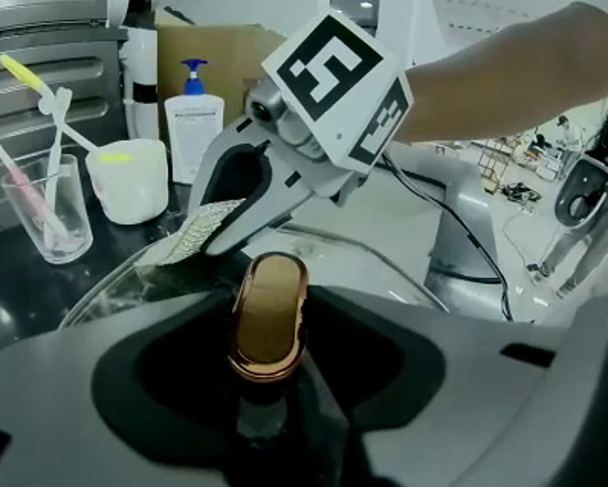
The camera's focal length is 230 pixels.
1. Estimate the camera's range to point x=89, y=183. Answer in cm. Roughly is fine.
Its depth is about 29 centimetres.
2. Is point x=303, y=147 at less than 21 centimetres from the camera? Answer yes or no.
yes
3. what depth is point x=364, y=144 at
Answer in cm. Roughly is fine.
About 12 centimetres from the camera.
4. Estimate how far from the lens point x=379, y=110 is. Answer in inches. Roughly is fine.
It's about 4 inches away.
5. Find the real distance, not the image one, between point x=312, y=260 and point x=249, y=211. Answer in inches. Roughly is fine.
About 4 inches, straight-line.
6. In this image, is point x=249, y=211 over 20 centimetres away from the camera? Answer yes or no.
no
